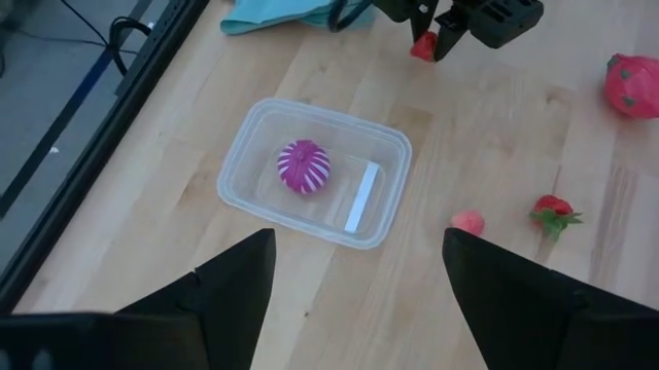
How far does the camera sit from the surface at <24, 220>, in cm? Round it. 140 centimetres or so.
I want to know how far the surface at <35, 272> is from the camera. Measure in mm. Estimated at 371 millimetres.
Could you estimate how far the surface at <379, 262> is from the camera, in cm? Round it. I'd estimate 34 centimetres.
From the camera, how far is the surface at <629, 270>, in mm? The camera is 313 millimetres from the surface at <629, 270>.
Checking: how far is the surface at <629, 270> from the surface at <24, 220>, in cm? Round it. That's roughly 192 centimetres.
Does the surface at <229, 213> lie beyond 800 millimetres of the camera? no
